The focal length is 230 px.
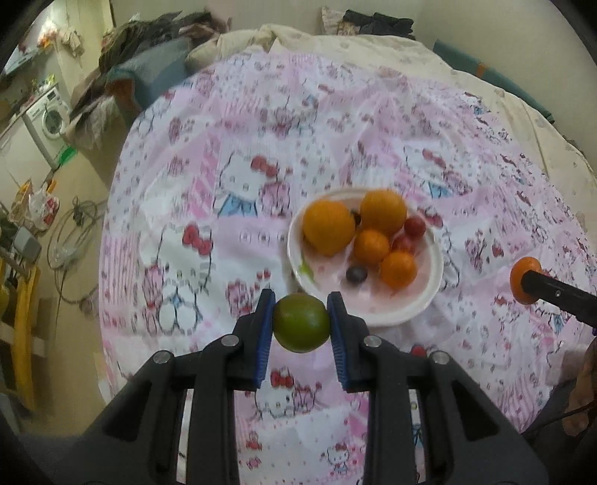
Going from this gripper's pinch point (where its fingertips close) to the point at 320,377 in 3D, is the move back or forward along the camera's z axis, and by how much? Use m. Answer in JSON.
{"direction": "forward", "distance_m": 0.070}

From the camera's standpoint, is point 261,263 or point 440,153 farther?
point 440,153

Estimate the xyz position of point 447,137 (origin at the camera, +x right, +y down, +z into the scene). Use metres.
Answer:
(0.346, -0.240, 0.419)

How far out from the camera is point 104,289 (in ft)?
0.778

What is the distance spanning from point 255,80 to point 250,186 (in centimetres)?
37.8

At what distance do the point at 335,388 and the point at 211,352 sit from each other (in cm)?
18.1

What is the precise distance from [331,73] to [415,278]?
2.039 ft

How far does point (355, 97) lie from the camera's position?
0.430 metres

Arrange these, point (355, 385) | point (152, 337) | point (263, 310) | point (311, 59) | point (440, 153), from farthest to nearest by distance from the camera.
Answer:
point (311, 59)
point (440, 153)
point (152, 337)
point (263, 310)
point (355, 385)

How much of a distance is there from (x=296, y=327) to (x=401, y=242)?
214mm

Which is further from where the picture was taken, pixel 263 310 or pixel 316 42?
pixel 316 42

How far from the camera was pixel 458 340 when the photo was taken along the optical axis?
8.38 inches

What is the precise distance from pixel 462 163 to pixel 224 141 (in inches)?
18.00

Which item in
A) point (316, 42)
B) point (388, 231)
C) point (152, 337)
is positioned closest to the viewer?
point (152, 337)

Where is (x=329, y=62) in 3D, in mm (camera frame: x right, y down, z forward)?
(96, -574, 578)

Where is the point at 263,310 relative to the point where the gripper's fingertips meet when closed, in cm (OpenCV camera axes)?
(-1.6, -0.3, -3.0)

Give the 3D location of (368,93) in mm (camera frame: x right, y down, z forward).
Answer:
(158, -336, 436)

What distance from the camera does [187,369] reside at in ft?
0.213

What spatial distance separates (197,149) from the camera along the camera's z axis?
1.089 ft

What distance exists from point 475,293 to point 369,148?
0.990ft

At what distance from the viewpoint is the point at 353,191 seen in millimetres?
318

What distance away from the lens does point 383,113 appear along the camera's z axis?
1.376 feet

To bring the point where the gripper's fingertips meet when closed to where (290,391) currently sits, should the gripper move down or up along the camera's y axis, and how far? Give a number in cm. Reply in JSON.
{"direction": "down", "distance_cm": 11.5}

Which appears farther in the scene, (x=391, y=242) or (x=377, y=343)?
(x=391, y=242)

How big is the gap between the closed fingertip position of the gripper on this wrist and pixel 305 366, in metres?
0.118

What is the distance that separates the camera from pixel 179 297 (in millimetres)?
219

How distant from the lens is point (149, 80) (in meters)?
0.287
